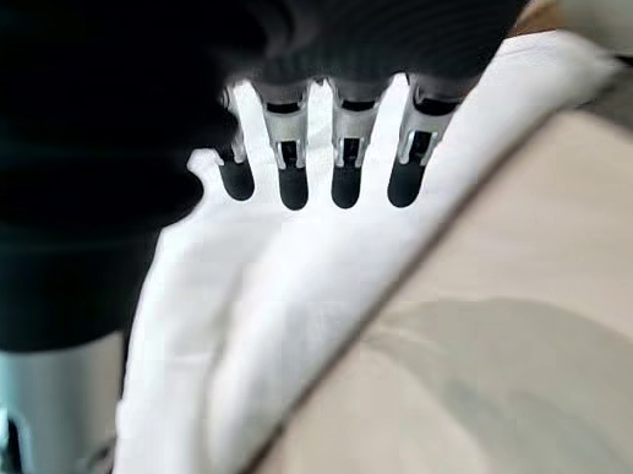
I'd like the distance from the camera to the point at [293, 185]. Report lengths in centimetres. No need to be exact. Roughly 16 centimetres.
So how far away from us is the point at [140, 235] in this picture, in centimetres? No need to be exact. About 5 centimetres from the camera.
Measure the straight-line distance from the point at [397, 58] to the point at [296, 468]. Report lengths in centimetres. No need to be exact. About 15 centimetres, straight-line.
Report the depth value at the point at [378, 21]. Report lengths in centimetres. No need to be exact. About 7 centimetres.
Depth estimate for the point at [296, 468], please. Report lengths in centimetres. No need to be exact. Estimated at 15 centimetres.
